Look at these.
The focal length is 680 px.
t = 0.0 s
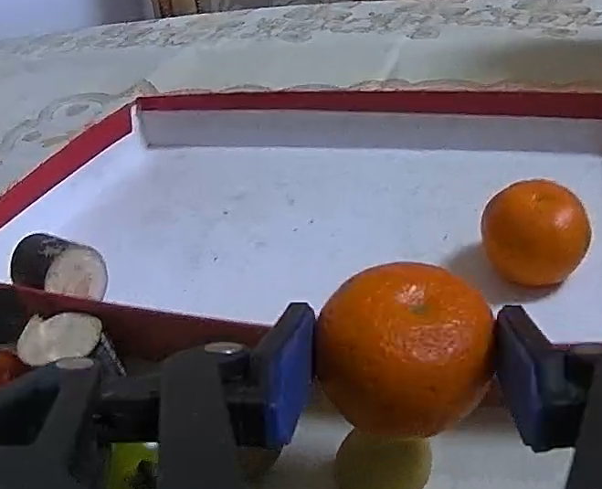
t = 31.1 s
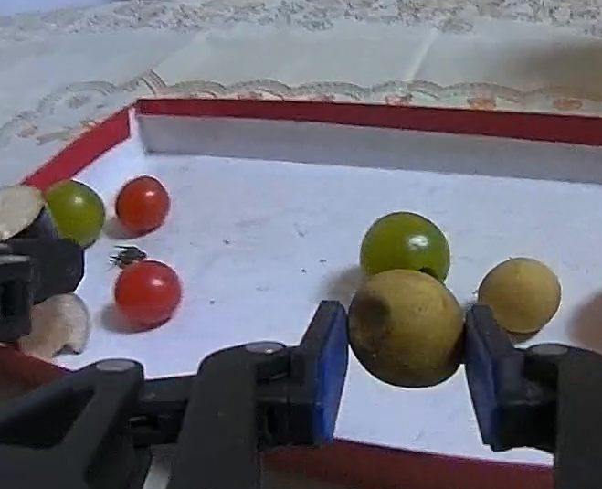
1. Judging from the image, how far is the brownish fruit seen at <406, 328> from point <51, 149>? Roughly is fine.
approximately 37 centimeters
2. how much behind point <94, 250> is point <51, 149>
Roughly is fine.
approximately 11 centimeters
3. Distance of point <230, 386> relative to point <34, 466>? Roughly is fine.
approximately 3 centimeters
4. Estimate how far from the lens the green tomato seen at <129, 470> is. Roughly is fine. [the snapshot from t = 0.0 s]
approximately 18 centimeters
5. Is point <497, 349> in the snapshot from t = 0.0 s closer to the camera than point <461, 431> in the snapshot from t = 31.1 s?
yes
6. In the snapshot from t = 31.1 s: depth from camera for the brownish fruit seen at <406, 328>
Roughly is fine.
approximately 13 centimeters
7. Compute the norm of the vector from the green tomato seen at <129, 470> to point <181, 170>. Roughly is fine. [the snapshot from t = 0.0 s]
approximately 25 centimeters
